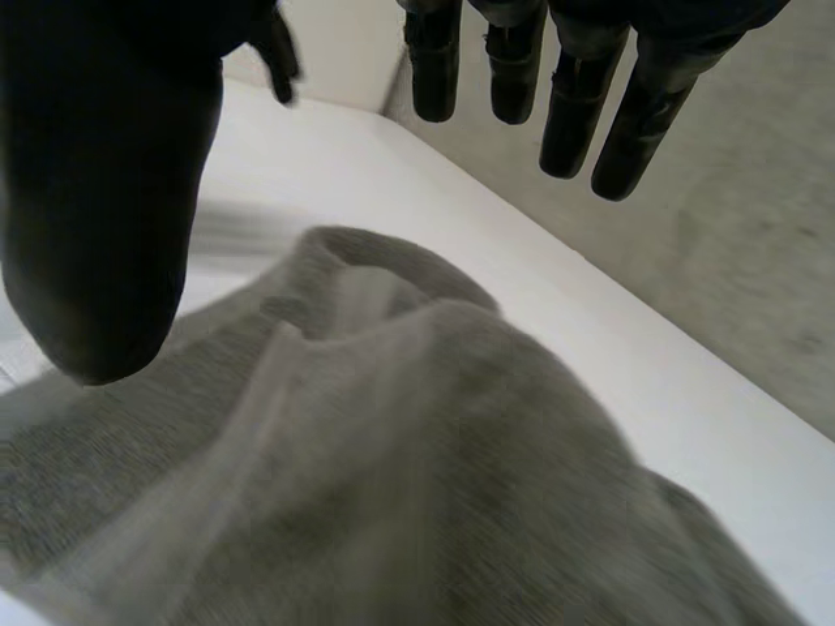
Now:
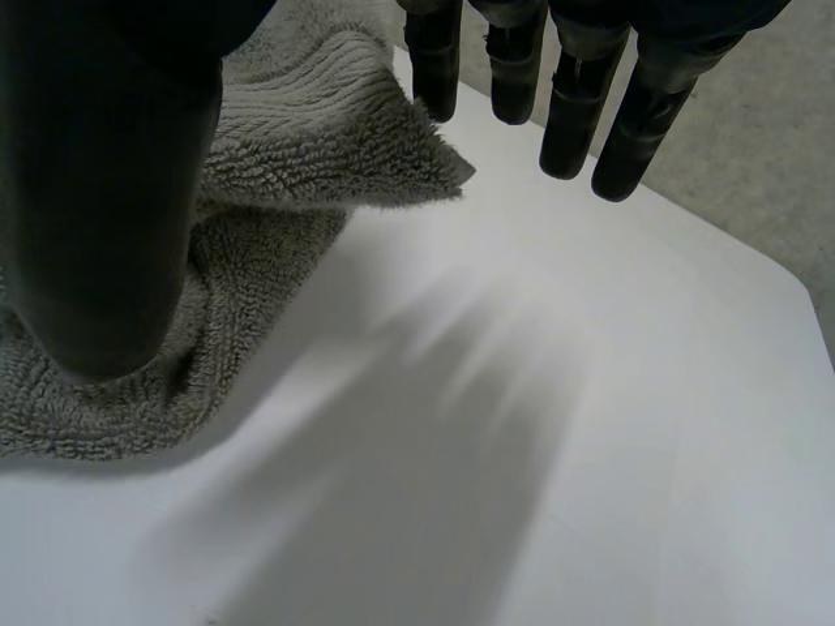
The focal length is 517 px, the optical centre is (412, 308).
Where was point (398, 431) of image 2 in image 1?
out of view
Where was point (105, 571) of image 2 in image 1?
out of view
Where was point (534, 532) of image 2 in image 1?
out of view
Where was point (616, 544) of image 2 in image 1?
out of view
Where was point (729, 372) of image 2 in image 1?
out of view
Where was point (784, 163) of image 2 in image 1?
out of view
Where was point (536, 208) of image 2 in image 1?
out of view
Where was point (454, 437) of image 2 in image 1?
out of view
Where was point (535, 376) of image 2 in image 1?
out of view
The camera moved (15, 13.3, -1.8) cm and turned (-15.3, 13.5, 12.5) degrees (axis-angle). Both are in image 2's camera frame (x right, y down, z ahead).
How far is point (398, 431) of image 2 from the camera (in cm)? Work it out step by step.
Match in image 1: out of view, so can't triangulate
Estimated depth ≈ 23.8 cm
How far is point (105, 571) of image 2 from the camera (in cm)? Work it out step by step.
Match in image 1: out of view, so can't triangulate
Estimated depth ≈ 16.2 cm
